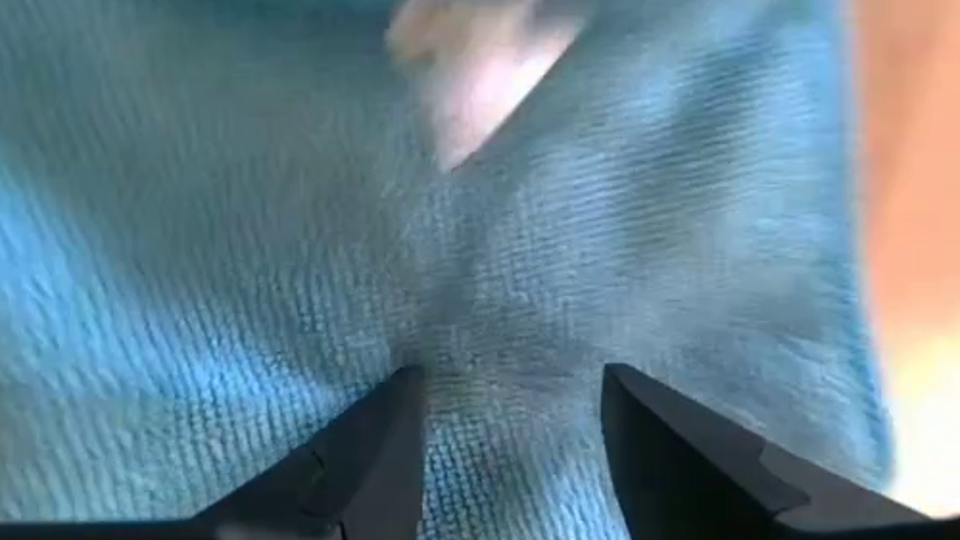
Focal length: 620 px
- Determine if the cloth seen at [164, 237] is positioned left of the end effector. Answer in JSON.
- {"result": true}
